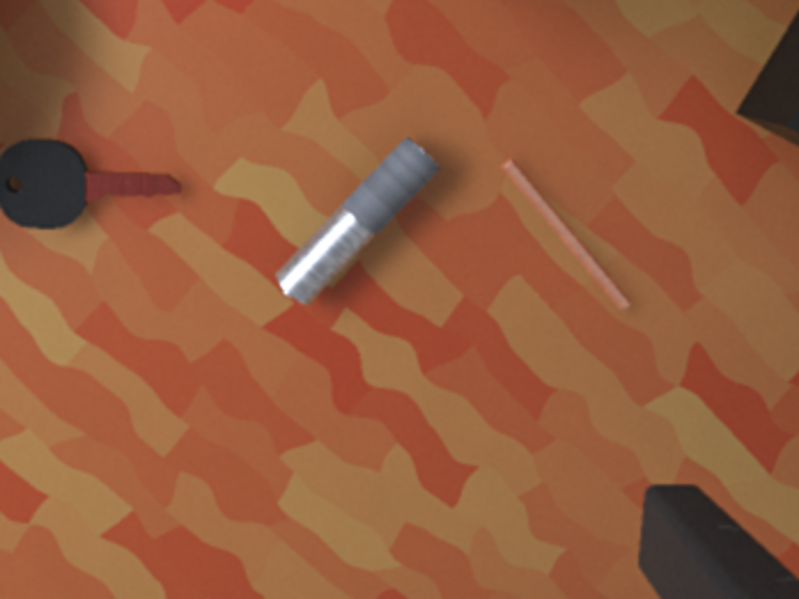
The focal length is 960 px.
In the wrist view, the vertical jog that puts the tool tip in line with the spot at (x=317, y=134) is 3 cm up.
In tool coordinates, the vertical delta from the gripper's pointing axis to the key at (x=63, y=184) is 2 cm up.
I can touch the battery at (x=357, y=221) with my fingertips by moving 2 cm right, 1 cm up and 11 cm forward.
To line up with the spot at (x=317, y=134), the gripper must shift right.
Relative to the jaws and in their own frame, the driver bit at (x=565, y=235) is 7 cm right, 1 cm up and 12 cm forward.
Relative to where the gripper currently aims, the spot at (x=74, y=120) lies 5 cm left and 3 cm up.
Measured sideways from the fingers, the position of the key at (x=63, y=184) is 5 cm left.
